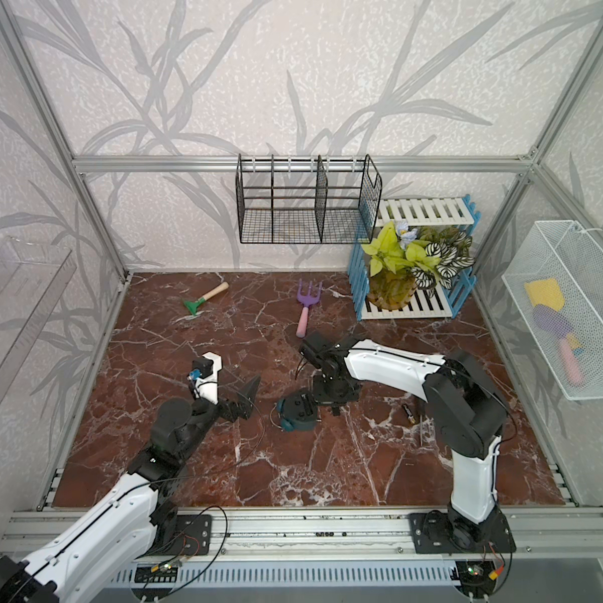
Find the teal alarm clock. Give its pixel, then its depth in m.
(297, 412), 0.869 m
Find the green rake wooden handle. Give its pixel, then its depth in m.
(194, 305), 1.143 m
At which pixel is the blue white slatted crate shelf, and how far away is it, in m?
(446, 302), 1.124 m
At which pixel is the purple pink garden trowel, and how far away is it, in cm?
(547, 317), 89.4 cm
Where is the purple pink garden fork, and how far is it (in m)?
(306, 300), 1.155 m
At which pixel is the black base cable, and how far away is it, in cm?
(216, 507), 72.1 cm
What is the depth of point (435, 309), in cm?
111.4
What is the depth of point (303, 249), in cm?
121.5
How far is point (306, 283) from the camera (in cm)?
118.7
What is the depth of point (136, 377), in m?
0.99
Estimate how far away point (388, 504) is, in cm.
78.9
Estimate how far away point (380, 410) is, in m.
0.93
